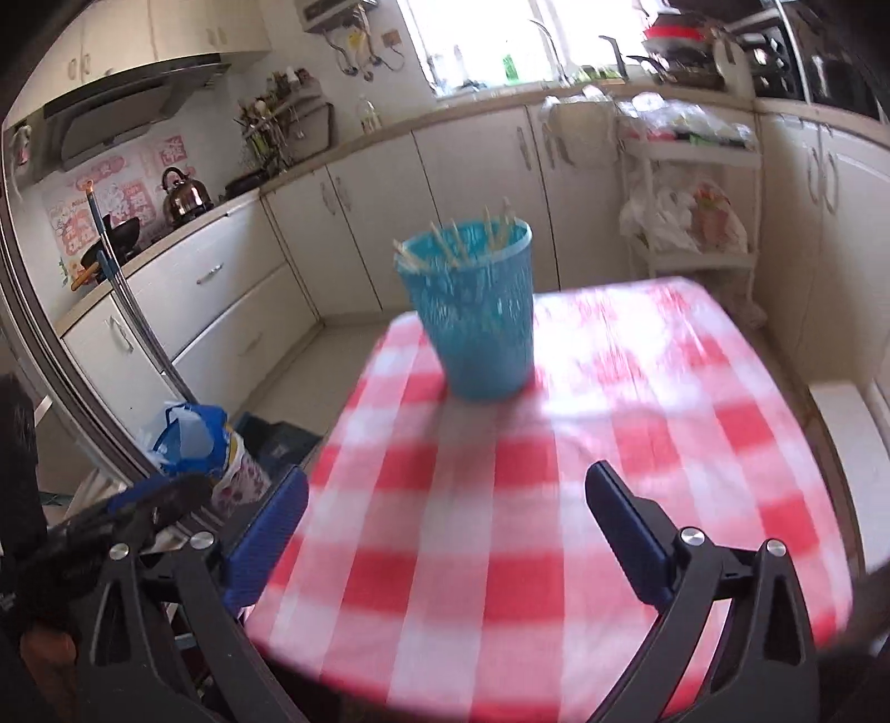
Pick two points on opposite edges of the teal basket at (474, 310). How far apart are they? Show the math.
True size ≈ 19.3 cm
Opposite edges: (463, 224), (467, 399)
Apparent size = √((467 − 463)² + (399 − 224)²) = 175 px
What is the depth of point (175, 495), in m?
0.111
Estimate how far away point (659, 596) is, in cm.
5.9
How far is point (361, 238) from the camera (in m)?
1.244
